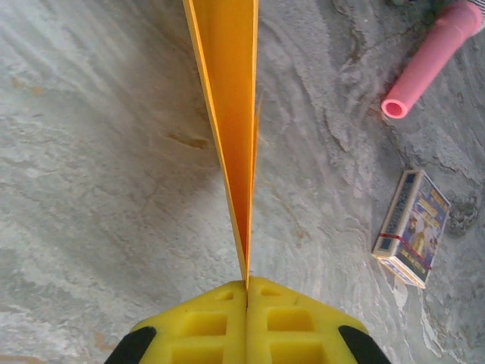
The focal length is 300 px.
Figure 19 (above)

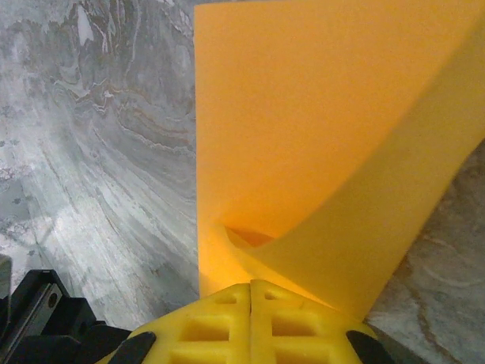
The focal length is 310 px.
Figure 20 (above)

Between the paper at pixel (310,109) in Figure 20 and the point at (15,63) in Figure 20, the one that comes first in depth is the paper at pixel (310,109) in Figure 20.
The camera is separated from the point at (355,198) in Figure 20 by 2.4 inches.
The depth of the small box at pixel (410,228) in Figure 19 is 9.9 inches.
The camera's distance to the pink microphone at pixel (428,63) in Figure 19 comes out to 10.2 inches.
